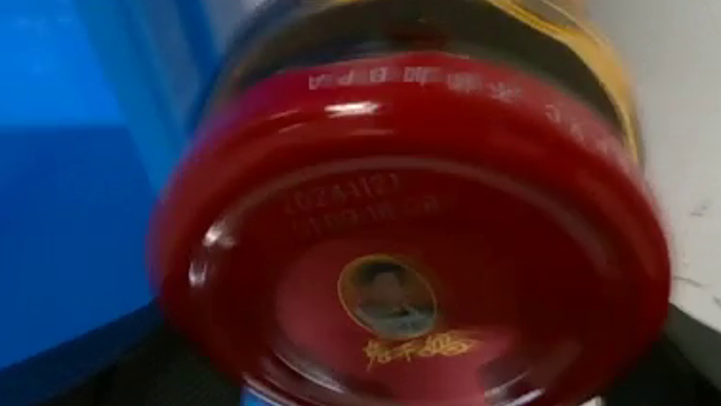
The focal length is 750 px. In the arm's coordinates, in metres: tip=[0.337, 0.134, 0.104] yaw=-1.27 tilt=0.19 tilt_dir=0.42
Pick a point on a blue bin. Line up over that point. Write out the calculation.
Blue bin: pixel (31, 50)
Where the gripper would land: (442, 39)
Gap right in the image: about -0.121 m
Gap up in the image: about -0.003 m
Image right, in the arm's axes = (cos(yaw), sin(yaw)) = (cos(-1.27), sin(-1.27)) = (0.296, -0.955)
Image up, in the arm's axes = (-sin(yaw), cos(yaw)) = (0.955, 0.296)
Move = gap right * image right + gap up * image up = -0.121 * (0.296, -0.955) + (-0.003) * (0.955, 0.296) = (-0.039, 0.115) m
New position = tip + move = (0.337, 0.134) + (-0.039, 0.115) = (0.298, 0.249) m
Distance to move = sqrt((-0.039)^2 + 0.115^2) = 0.121 m
Lined up before the move (within 0.02 m)? 0.121 >= 0.02, so no
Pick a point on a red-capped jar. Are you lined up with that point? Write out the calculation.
Red-capped jar: pixel (409, 239)
Where the gripper would land: (442, 39)
Gap right in the image: about 0.002 m
Gap up in the image: about 0.047 m (measured in the arm's xy plane; from this camera angle, the point appears below the landing spot)
Image right, in the arm's axes = (cos(yaw), sin(yaw)) = (cos(-1.27), sin(-1.27)) = (0.296, -0.955)
Image up, in the arm's axes = (-sin(yaw), cos(yaw)) = (0.955, 0.296)
Move = gap right * image right + gap up * image up = 0.002 * (0.296, -0.955) + 0.047 * (0.955, 0.296) = (0.045, 0.012) m
New position = tip + move = (0.337, 0.134) + (0.045, 0.012) = (0.382, 0.146) m
Distance to move = sqrt(0.045^2 + 0.012^2) = 0.047 m
Lined up (within 0.02 m)? 0.047 >= 0.02, so no
